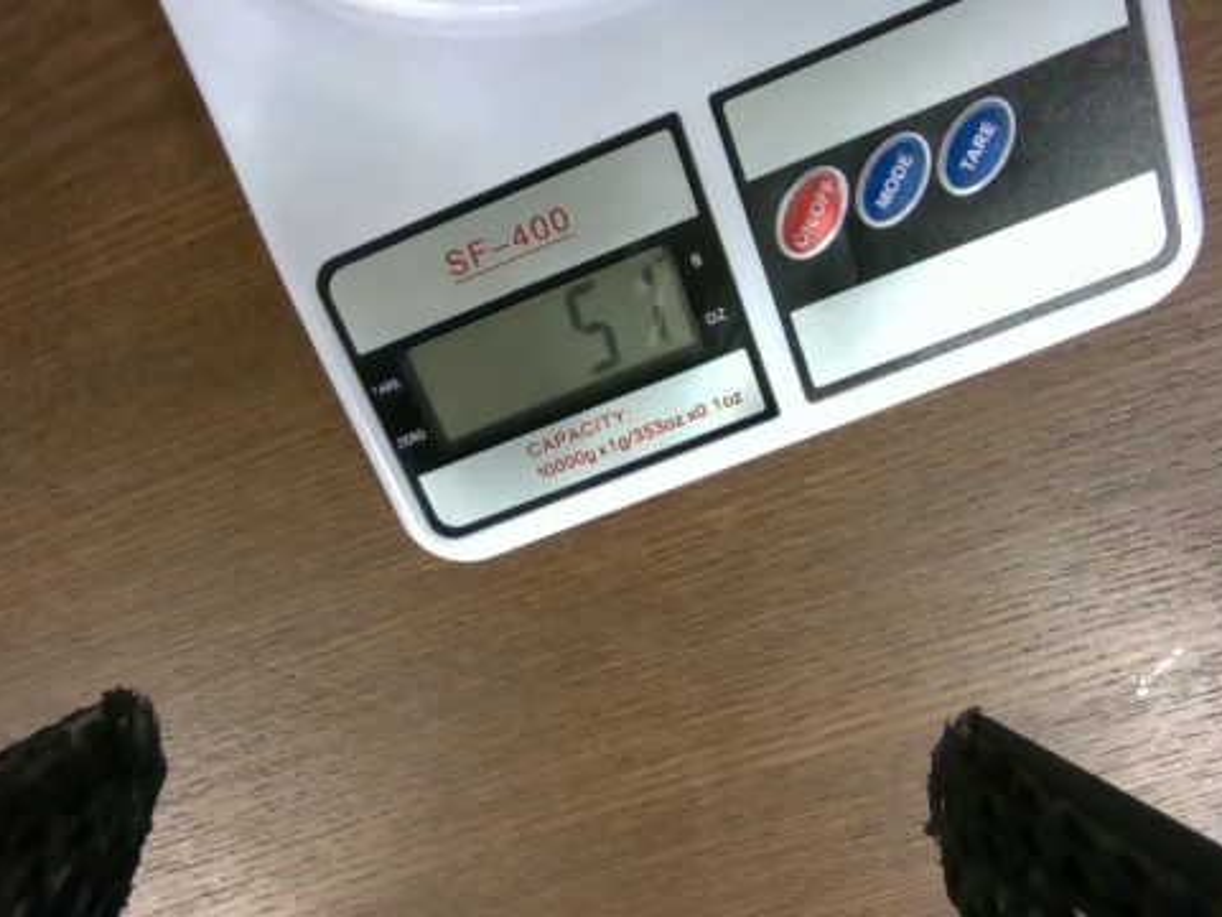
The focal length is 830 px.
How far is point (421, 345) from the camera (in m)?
0.149
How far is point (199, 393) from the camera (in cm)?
17.3
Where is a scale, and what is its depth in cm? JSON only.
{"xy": [665, 227], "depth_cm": 14.3}
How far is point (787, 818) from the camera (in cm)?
18.3
